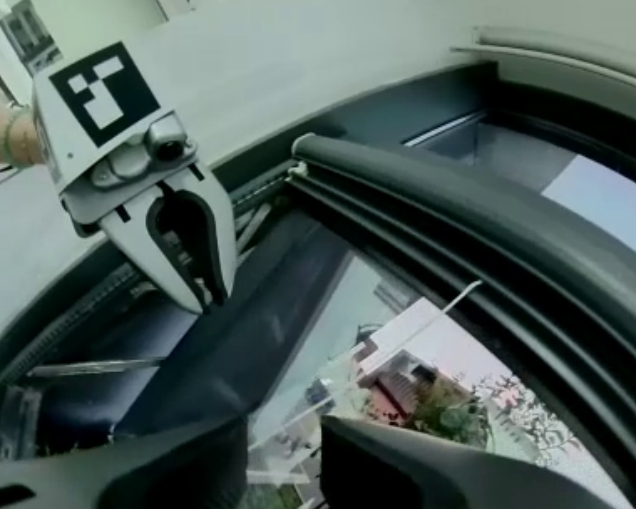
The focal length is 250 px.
Measured from the camera, the surface at (248, 213) is 408 millimetres away.
Checking the surface at (255, 151) against the surface at (454, 116), the farther from the camera turns out to be the surface at (454, 116).
Measured from the camera, the surface at (374, 79) sits behind the surface at (64, 241) by 194 millimetres.
The distance of the surface at (255, 151) from the surface at (153, 253) is about 314 millimetres.
Of the two, the surface at (434, 201) and the surface at (153, 253), the one nearest the camera is the surface at (153, 253).
